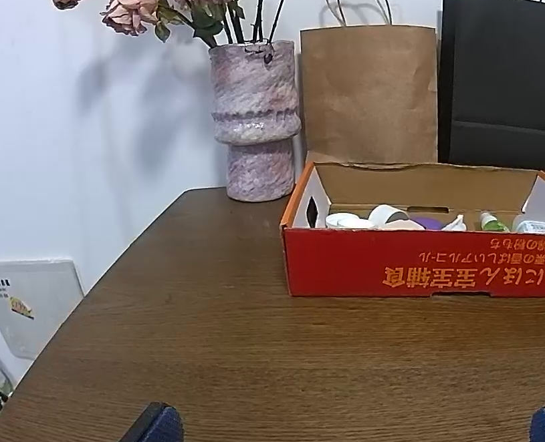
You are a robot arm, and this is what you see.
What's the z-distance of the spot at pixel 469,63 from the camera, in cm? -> 49.2
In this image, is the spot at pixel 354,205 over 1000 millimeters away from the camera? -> No
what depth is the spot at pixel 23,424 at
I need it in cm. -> 25.3
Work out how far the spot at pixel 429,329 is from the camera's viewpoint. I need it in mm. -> 310
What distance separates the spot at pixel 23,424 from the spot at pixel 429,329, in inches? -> 13.5
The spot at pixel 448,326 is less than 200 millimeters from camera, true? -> No
